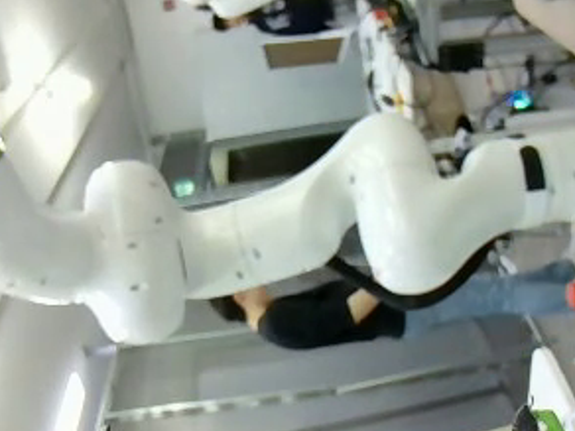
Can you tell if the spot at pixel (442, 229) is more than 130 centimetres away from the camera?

No.

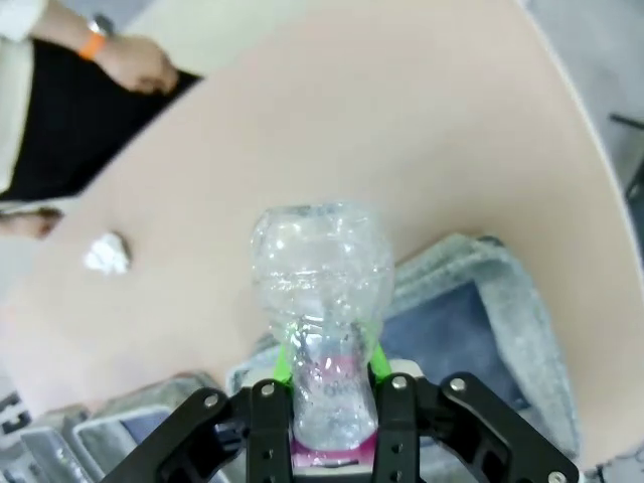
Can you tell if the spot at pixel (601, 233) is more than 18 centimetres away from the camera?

Yes.

